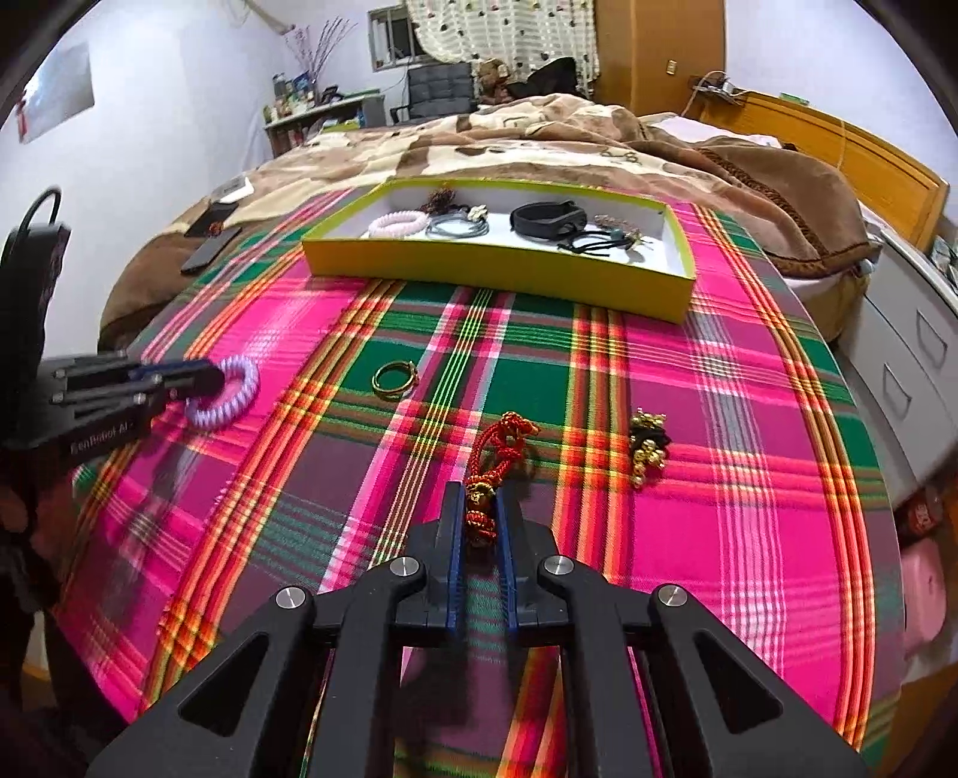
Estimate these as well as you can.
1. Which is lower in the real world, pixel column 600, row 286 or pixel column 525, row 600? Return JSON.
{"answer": "pixel column 600, row 286"}
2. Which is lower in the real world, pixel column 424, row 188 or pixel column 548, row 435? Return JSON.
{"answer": "pixel column 548, row 435"}
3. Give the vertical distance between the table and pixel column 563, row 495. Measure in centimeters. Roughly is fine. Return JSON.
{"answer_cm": 0}
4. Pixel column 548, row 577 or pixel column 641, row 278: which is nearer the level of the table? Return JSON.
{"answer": "pixel column 641, row 278"}
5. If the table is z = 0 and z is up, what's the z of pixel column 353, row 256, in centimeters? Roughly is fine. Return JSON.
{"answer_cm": 2}
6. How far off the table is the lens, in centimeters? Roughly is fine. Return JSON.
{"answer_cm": 13}
